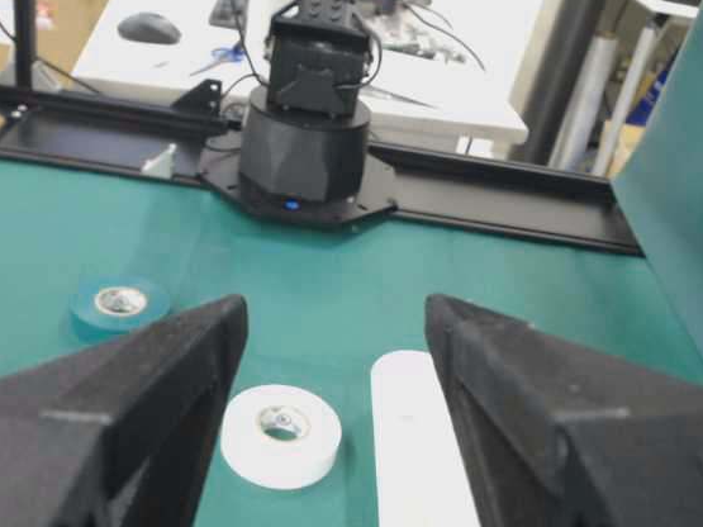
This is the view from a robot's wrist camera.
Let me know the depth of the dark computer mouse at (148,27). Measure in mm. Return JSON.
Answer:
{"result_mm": 1340}
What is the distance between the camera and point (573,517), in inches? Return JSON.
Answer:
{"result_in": 3.2}
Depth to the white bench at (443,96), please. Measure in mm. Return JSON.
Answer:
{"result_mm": 1346}
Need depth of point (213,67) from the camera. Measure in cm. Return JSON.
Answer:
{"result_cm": 126.2}
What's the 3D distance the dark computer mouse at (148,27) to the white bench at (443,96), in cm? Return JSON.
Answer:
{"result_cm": 49.2}
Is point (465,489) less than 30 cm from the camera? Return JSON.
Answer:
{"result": false}
